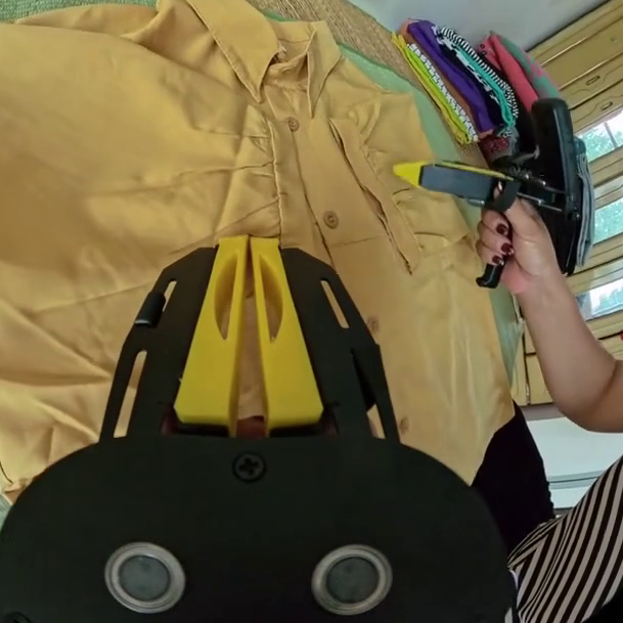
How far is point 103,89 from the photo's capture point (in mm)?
117

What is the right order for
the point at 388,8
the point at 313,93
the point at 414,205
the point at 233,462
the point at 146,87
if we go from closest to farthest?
the point at 233,462 → the point at 146,87 → the point at 313,93 → the point at 414,205 → the point at 388,8

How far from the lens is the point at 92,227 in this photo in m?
0.121

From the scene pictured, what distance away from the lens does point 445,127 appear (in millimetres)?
617

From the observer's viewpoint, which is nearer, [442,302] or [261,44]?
[261,44]

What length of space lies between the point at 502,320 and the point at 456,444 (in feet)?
1.157

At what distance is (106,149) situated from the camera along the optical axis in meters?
0.125

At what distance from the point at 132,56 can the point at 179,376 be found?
0.222 metres

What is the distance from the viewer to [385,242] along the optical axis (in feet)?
0.951

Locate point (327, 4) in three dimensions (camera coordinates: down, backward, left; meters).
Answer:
(-0.593, -0.359, -0.074)

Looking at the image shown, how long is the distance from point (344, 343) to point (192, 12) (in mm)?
257

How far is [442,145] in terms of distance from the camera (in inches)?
20.97

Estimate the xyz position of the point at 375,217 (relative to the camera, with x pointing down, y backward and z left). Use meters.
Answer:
(-0.093, -0.285, -0.069)

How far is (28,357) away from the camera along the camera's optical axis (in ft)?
0.316

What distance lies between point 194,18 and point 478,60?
80.1 centimetres

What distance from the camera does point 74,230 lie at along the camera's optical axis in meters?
0.114

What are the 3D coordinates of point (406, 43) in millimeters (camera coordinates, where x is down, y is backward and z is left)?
(-719, -567, -323)

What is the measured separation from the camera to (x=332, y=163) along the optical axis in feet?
0.819

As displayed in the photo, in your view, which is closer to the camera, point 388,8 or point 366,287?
point 366,287

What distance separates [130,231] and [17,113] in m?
0.113

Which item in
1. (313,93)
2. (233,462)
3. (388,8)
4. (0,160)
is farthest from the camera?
(388,8)

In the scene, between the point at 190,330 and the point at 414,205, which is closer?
the point at 190,330

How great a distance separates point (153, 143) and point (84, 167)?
4.9cm
